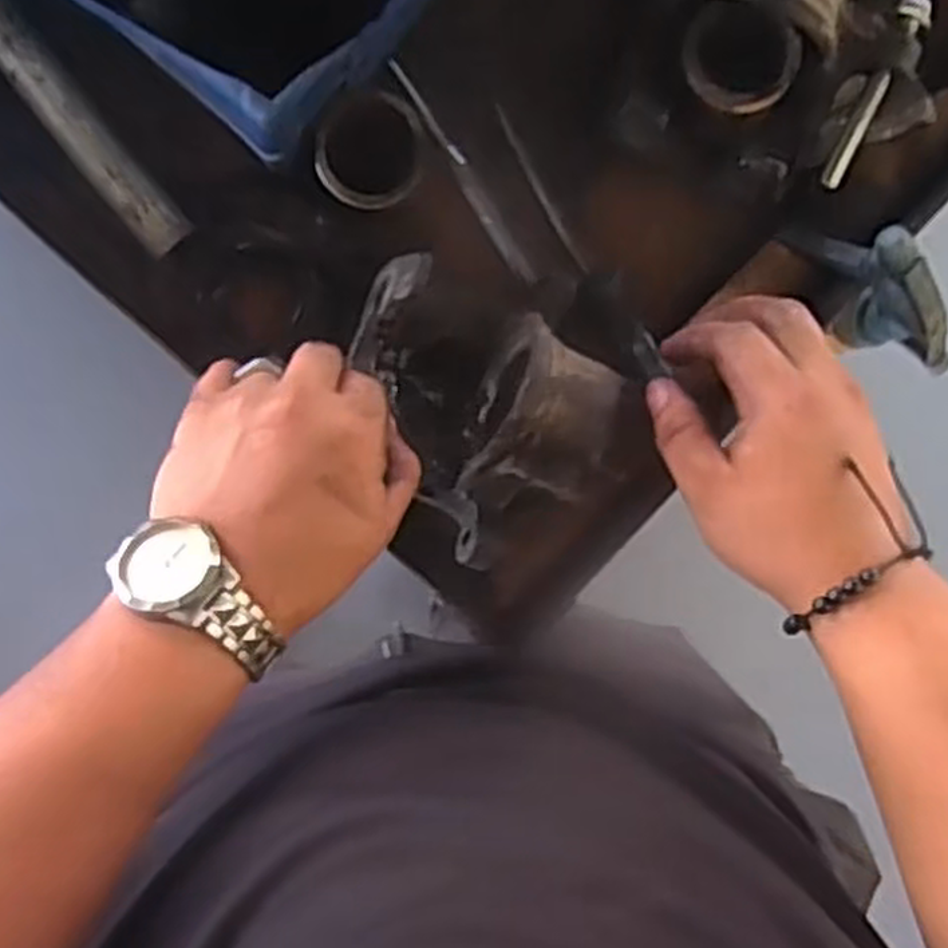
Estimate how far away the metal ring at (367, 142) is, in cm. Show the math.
Edges: (367, 88), (367, 213)
Actual span ≈ 5.8 cm
Span in pixels = 213 - 88 = 125 px
Focal length ≈ 1010 px
Depth = focal length · actual span / span in pixels = 1010 · 5.8 / 125 = 46.9 cm
